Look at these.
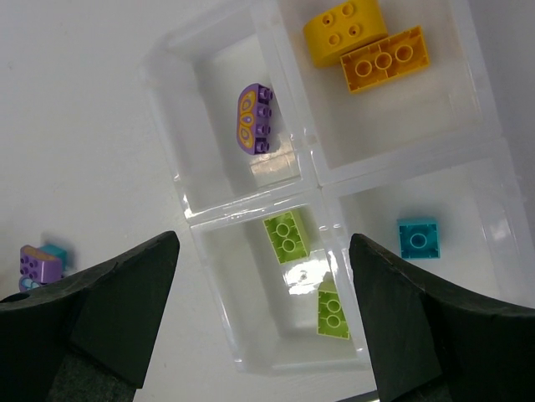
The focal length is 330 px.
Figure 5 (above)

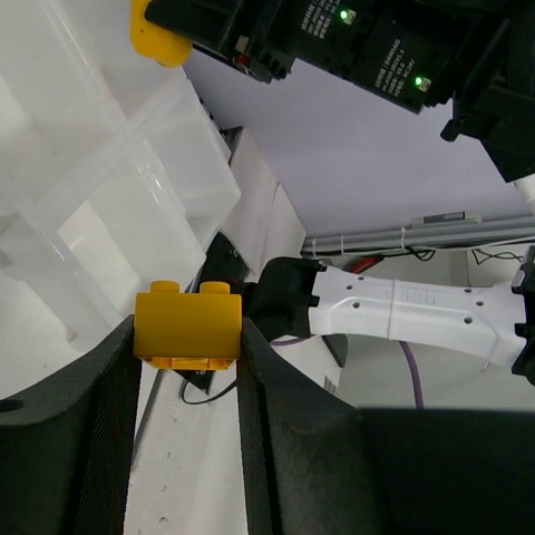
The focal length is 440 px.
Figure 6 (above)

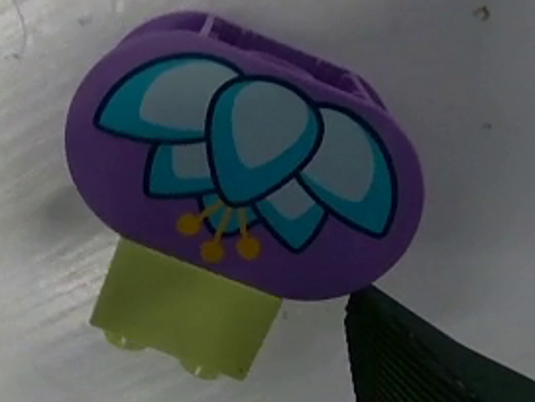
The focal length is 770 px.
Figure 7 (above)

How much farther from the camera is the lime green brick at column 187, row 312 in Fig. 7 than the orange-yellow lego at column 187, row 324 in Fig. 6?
2.3 cm.
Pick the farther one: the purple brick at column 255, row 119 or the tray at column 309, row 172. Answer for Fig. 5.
The purple brick.
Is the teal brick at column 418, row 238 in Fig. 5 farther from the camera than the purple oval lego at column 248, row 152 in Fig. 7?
Yes.
